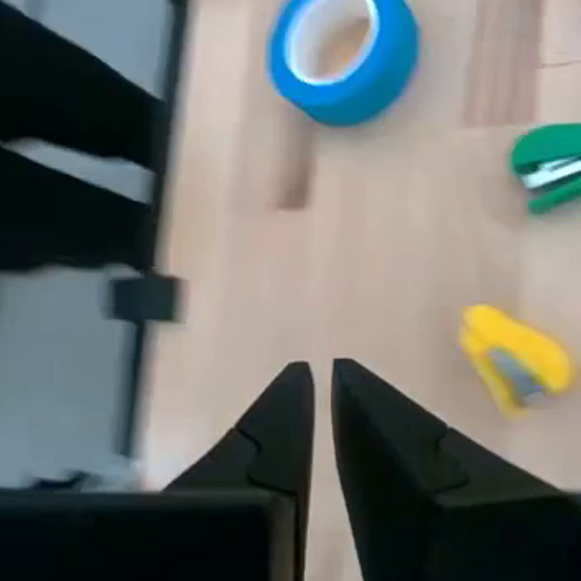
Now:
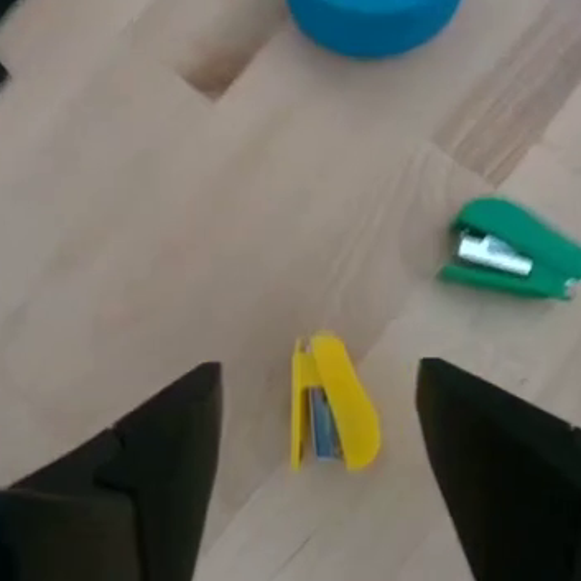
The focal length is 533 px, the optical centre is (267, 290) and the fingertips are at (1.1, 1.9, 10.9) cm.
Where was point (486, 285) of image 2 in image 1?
[573, 194]
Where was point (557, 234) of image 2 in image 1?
out of view
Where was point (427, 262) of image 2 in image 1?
[517, 208]
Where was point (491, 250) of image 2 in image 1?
[553, 170]
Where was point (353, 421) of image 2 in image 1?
[537, 357]
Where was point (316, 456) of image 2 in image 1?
[524, 397]
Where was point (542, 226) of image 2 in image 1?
[580, 126]
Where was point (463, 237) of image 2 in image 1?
[526, 176]
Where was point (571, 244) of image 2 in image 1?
out of view
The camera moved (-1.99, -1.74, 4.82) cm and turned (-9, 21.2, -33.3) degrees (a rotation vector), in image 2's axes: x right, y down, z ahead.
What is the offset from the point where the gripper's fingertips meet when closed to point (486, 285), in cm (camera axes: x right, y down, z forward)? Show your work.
Same point in image 1: (573, 194)
Lens distortion: small
Corrected for the turn = (573, 194) rotated by (9, -21.2, 33.3) degrees = (384, 240)
Parallax in x = 384 - 486 = -102 px
Pixels from centre = 384 - 267 = 117 px
Depth = (focal length × move right - pixels from centre × move ahead) / parallax = (533 × (-1.99) - 117 × 4.82) / (-102) = (-1060.67 - 563.94) / (-102) = -1624.61 / (-102) = 15.9 cm
Right of the camera = (x - centre x) × depth / focal length = (486 - 267) × 15.9 / 533 = 6.5 cm
Down from the camera = (y - centre y) × depth / focal length = (285 - 290) × 15.9 / 533 = -0.1 cm
From the fingertips = (right, down, depth) - fingertips = (6.5, -0.1, 15.9) - (1.1, 1.9, 10.9) = (5.4, -2.0, 5.0) cm
Between the fingers? no
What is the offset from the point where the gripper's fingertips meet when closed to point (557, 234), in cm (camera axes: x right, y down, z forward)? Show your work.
Same point in image 1: out of view, so can't triangulate
Depth ≈ 15.0 cm
Right of the camera = (x - centre x) × depth / focal length = (557 - 267) × 15.0 / 533 = 8.2 cm
Down from the camera = (y - centre y) × depth / focal length = (234 - 290) × 15.0 / 533 = -1.6 cm
From the fingertips = (right, down, depth) - fingertips = (8.2, -1.6, 15.0) - (1.1, 1.9, 10.9) = (7.1, -3.5, 4.1) cm
Between the fingers? no
